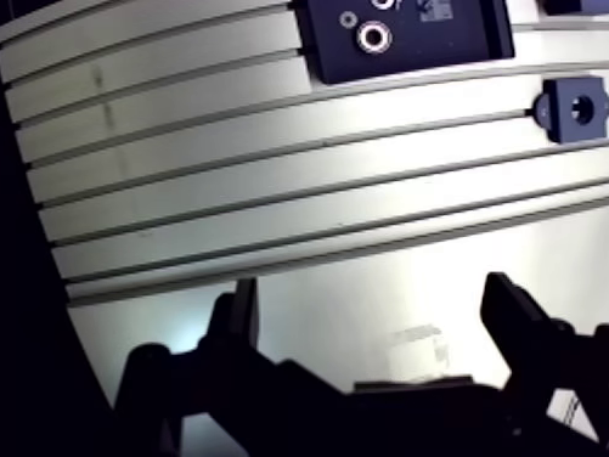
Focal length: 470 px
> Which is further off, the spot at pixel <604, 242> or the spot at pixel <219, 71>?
spot at pixel <604, 242>
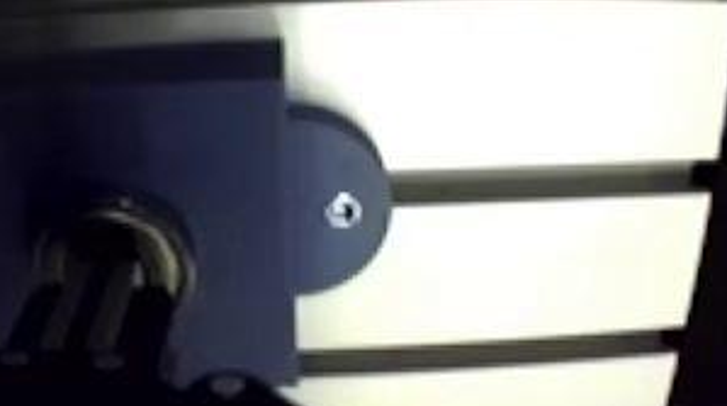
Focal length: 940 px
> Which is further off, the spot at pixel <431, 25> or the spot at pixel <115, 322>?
spot at pixel <431, 25>
